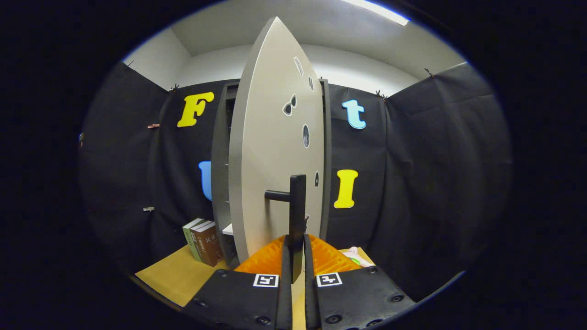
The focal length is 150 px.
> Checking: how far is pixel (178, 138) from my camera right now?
About 67.8cm.
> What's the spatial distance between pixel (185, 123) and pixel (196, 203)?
About 56.0cm.
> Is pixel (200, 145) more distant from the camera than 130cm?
No.
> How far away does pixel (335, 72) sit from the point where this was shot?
About 101.1cm.
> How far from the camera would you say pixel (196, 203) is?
About 70.3cm.
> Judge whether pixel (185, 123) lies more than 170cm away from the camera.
No.
